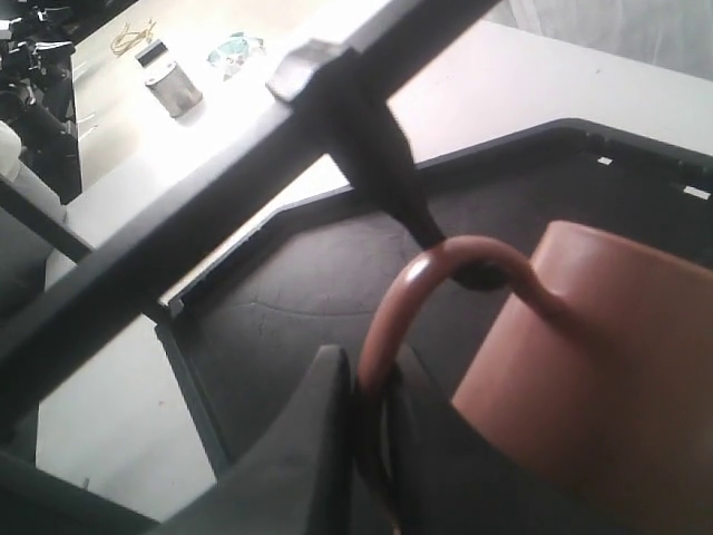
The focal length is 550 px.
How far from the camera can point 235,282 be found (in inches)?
12.77

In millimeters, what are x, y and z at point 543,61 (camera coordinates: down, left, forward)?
(-208, -217, 638)

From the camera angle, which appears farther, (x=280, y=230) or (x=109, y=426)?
(x=109, y=426)

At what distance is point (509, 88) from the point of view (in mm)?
633

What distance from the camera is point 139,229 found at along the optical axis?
0.310ft

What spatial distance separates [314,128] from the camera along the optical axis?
94 mm

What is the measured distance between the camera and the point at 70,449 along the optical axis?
0.553 metres

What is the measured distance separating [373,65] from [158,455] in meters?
0.491

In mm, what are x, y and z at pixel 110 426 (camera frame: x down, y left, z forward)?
(182, 242, 550)

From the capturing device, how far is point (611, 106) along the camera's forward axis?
533 mm

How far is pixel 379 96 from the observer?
0.315ft

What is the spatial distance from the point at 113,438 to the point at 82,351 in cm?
50.8

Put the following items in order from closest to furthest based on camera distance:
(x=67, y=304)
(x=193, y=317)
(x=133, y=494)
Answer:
1. (x=67, y=304)
2. (x=193, y=317)
3. (x=133, y=494)

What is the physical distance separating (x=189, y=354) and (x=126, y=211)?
1.820 ft

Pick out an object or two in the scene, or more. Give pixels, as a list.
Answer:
- rack hook [386, 166]
- mug [603, 368]

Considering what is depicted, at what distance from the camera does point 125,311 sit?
0.096 meters

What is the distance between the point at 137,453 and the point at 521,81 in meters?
0.555

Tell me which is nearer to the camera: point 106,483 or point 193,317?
point 193,317
